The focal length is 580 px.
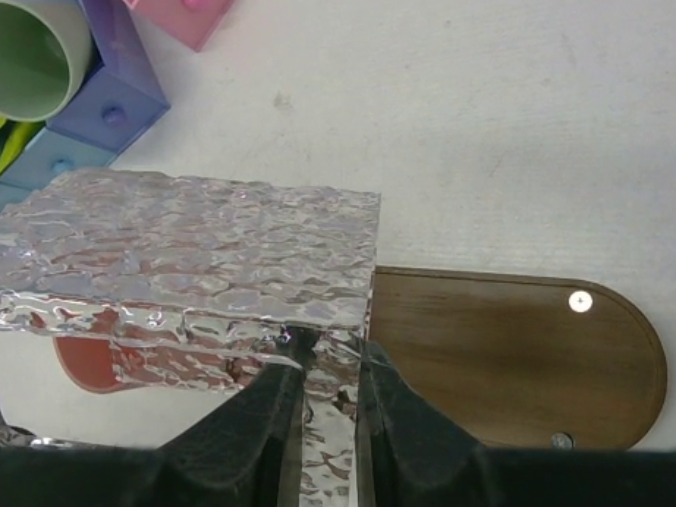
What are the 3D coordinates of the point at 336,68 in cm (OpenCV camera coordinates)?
(-0.1, -14.2, 44.8)

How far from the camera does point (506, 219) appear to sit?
1.196 ft

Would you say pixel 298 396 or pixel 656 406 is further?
pixel 656 406

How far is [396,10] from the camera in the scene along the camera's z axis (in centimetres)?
43.0

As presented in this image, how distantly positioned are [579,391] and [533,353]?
0.031 meters

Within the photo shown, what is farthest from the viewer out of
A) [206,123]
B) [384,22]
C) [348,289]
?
[206,123]

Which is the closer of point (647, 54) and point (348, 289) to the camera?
point (348, 289)

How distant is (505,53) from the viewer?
0.384 meters

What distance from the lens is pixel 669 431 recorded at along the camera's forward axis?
0.988ft

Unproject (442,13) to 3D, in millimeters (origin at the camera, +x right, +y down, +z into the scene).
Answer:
(73, -168, 412)

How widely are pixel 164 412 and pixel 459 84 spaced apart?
12.74 inches

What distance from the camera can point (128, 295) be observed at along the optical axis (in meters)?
0.122

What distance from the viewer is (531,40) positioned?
14.83 inches

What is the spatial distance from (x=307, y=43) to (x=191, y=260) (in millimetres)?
367

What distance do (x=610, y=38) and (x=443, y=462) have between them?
0.356 m

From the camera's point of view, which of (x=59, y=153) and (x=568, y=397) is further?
(x=59, y=153)

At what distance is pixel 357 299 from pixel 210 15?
45.2cm

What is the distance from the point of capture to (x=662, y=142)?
1.079 ft

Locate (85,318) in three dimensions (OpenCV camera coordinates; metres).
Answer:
(-0.053, 0.014, 0.121)

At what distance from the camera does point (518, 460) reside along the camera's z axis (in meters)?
0.032

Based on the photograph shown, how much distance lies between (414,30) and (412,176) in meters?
0.109

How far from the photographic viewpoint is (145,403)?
139 millimetres

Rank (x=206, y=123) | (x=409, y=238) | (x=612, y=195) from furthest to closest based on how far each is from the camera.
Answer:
(x=206, y=123), (x=409, y=238), (x=612, y=195)
